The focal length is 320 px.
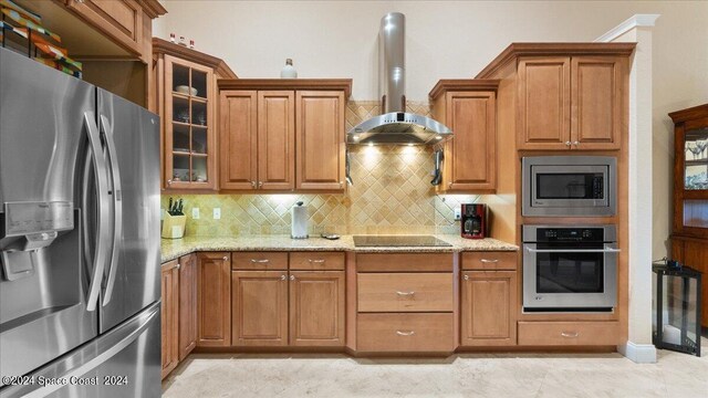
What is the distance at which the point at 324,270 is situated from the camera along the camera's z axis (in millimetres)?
2604

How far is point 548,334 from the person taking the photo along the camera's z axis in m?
2.56

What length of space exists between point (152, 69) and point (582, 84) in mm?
3305

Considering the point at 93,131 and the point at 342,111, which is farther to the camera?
the point at 342,111

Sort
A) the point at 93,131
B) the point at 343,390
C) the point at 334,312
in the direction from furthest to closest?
the point at 334,312 > the point at 343,390 > the point at 93,131

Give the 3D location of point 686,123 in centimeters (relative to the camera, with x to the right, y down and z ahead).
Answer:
(323, -74, 307)

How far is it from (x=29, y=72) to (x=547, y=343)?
3413mm

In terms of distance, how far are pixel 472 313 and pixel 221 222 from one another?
8.27 ft

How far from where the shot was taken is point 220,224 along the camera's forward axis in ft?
10.6

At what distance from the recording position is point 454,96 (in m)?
2.94

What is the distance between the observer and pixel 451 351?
2.53 metres

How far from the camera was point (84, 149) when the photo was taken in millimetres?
1168

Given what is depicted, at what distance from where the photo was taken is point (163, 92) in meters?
2.51

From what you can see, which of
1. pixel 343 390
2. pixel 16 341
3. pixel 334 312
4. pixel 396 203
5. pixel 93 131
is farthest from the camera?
pixel 396 203

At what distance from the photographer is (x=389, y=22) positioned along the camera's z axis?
305 cm

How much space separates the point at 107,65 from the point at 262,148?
48.1 inches

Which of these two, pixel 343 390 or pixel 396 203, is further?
pixel 396 203

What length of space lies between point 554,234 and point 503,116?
42.6 inches

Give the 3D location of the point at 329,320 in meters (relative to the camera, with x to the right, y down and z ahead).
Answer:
(-0.20, 0.99, 2.59)

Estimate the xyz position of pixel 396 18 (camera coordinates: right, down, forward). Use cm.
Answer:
(41, -175, 305)

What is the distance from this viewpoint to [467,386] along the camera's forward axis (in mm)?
2242

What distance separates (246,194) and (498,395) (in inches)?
103

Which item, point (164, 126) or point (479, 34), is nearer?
point (164, 126)
